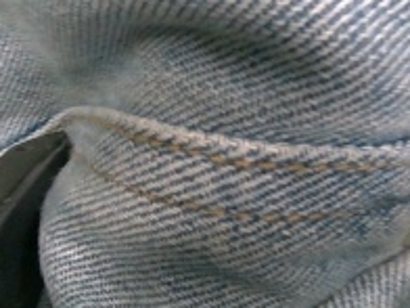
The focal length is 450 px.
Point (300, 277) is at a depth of 6.3 centimetres.
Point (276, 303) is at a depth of 6.5 centimetres.
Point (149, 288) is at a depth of 6.6 centimetres.
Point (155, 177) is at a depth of 6.2 centimetres.
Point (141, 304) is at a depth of 6.7 centimetres.
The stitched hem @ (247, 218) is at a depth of 6.0 centimetres.
